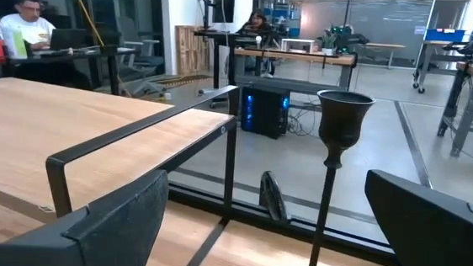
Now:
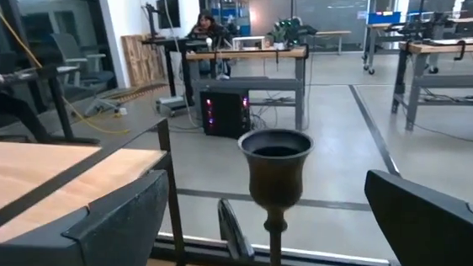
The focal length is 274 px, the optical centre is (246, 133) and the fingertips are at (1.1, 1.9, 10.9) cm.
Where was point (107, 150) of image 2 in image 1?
[179, 108]
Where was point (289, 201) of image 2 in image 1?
[347, 141]
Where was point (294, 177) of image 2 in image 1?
[357, 118]
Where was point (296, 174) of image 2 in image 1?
[359, 117]
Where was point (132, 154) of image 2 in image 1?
[203, 113]
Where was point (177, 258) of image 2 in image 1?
[224, 211]
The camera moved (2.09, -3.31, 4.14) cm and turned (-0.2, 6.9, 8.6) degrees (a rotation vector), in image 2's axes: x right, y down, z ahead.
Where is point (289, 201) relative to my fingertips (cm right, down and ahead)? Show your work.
In image 1: (347, 141)
Lens distortion: small
Corrected for the turn = (347, 141) rotated by (0.2, -6.9, -8.6) degrees = (311, 128)
Parallax in y = 128 - 201 = -73 px
Pixels from centre = 128 - 133 = -5 px
Depth = (focal length * move down - pixels from centre * move ahead) / parallax = (274 * (-3.31) - (-5) * 4.14) / (-73) = (-906.94 - (-20.7)) / (-73) = -886.24 / (-73) = 12.1 cm
Right of the camera = (x - centre x) * depth / focal length = (289 - 246) * 12.1 / 274 = 1.9 cm
Down from the camera = (y - centre y) * depth / focal length = (201 - 133) * 12.1 / 274 = 3.0 cm
From the fingertips = (right, down, depth) - fingertips = (1.9, 3.0, 12.1) - (1.1, 1.9, 10.9) = (0.8, 1.1, 1.2) cm
Would the fingertips close on that exact spot? maybe
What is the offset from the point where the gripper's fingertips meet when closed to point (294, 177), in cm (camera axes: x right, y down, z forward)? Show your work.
In image 1: (357, 118)
Lens distortion: small
Corrected for the turn = (357, 118) rotated by (0.2, -6.9, -8.6) degrees = (317, 104)
Parallax in y = 104 - 177 = -73 px
Pixels from centre = 104 - 133 = -29 px
Depth = (focal length * move down - pixels from centre * move ahead) / parallax = (274 * (-3.31) - (-29) * 4.14) / (-73) = (-906.94 - (-120.06)) / (-73) = -786.88 / (-73) = 10.8 cm
Right of the camera = (x - centre x) * depth / focal length = (294 - 246) * 10.8 / 274 = 1.9 cm
Down from the camera = (y - centre y) * depth / focal length = (177 - 133) * 10.8 / 274 = 1.7 cm
From the fingertips = (right, down, depth) - fingertips = (1.9, 1.7, 10.8) - (1.1, 1.9, 10.9) = (0.8, -0.2, -0.1) cm
Would the fingertips close on that exact spot? yes
